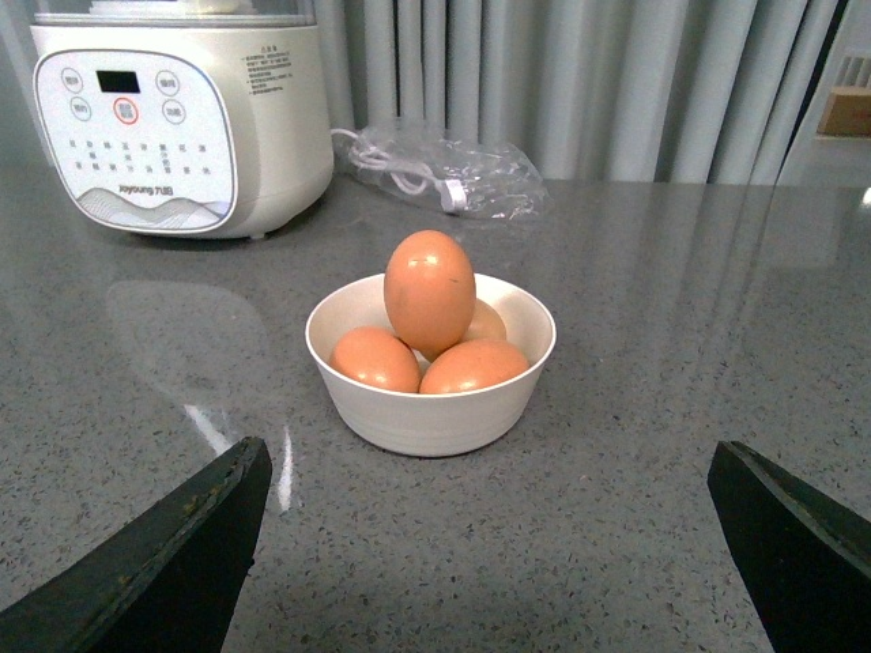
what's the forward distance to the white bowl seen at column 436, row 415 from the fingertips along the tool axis 98 millimeters.
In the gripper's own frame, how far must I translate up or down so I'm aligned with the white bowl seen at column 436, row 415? 70 millimeters down.
